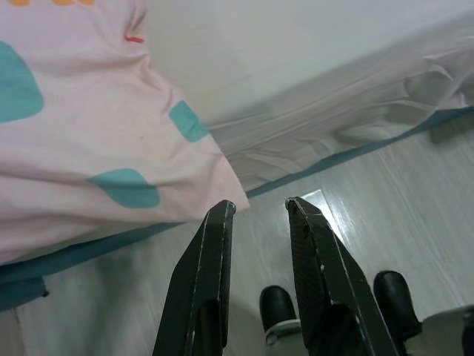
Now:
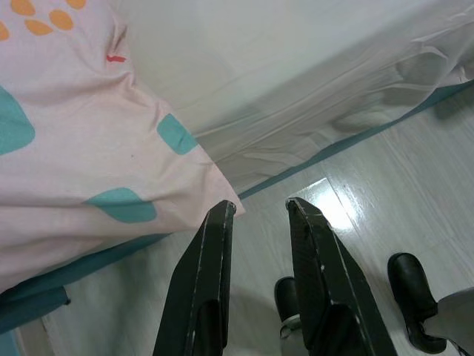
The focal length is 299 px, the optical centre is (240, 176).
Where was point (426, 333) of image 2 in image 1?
[407, 352]
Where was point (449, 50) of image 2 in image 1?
[455, 72]
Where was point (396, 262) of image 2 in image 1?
[382, 280]
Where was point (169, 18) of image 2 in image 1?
[187, 9]
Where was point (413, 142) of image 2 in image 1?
[407, 162]
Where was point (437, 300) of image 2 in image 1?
[421, 320]
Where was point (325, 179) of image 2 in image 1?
[319, 190]
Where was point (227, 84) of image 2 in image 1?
[240, 81]
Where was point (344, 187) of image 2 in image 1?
[337, 200]
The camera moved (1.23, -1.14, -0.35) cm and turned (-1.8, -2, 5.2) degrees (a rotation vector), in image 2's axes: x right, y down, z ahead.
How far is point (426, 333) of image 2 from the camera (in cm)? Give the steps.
In image 1: (407, 352)
Lens distortion: small
Corrected for the turn = (407, 352) rotated by (1.8, 2, -5.2) degrees = (433, 327)
Shift in x = 433 − 426 = 7 px, too small to triangulate
Depth by eye ≈ 56.4 cm
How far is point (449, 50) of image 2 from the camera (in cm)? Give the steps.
In image 1: (455, 72)
Lens distortion: small
Corrected for the turn = (455, 72) rotated by (1.8, 2, -5.2) degrees = (463, 38)
Shift in x = 463 − 449 = 14 px
Pixels from centre = 463 − 240 = 223 px
Depth = (focal length × move right − pixels from centre × move ahead) / shift = (299 × 1.23 − 223 × (-0.35)) / 14 = (367.77 − (-78.05)) / 14 = 445.82 / 14 = 31.8 cm
